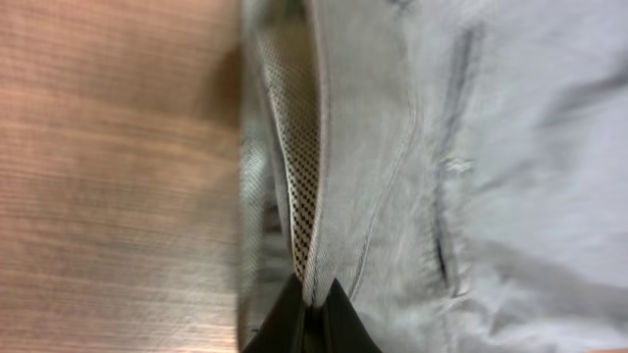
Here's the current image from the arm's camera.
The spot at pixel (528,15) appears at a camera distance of 7.7 in.
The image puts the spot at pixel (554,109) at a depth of 8.3 in.
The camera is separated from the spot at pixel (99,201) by 6.8 in.
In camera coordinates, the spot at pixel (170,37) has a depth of 6.4 in.
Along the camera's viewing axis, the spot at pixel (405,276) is 8.7 in out.
